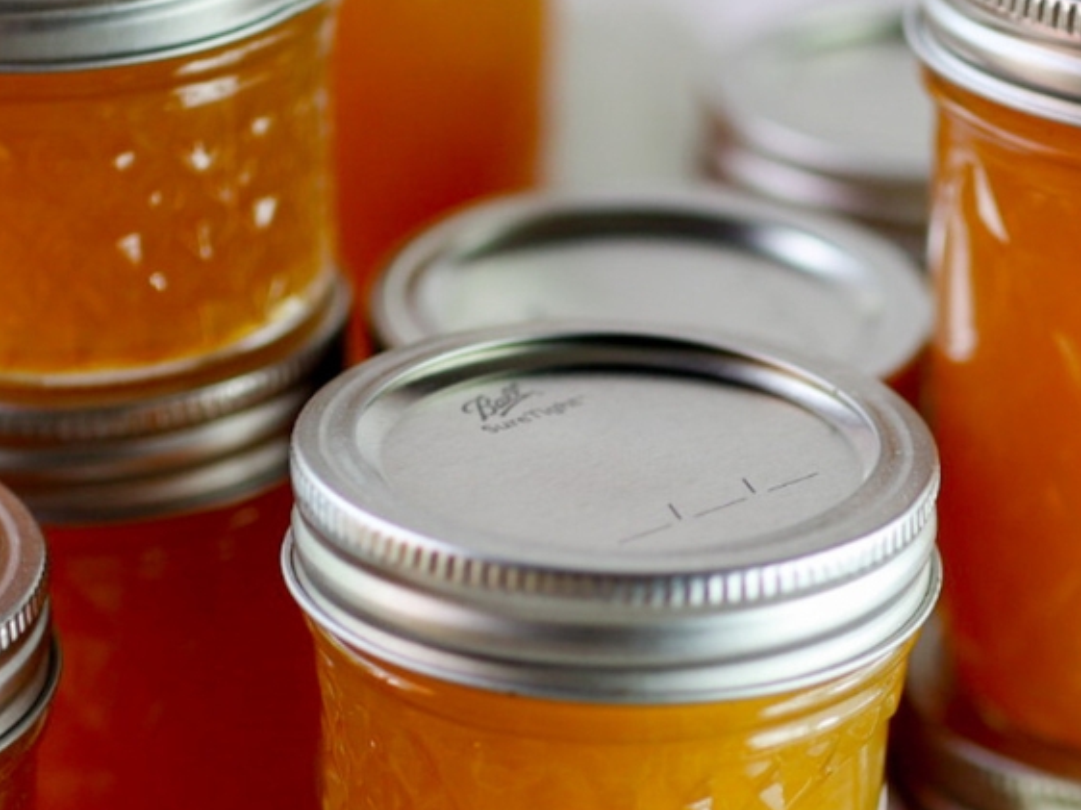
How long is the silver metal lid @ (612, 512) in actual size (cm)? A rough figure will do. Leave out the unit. 7
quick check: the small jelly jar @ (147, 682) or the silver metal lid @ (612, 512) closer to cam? silver metal lid
